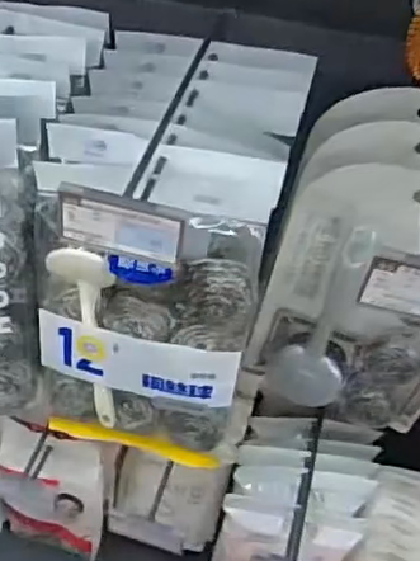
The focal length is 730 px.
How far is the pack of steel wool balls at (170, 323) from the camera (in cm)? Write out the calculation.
Edge pixels: (194, 166), (194, 452)
Real size ≈ 24.4 cm
Apparent size = 452 − 166 = 286 px
Depth = focal length × real size / apparent size = 730 × 24.4 / 286 = 62.3 cm
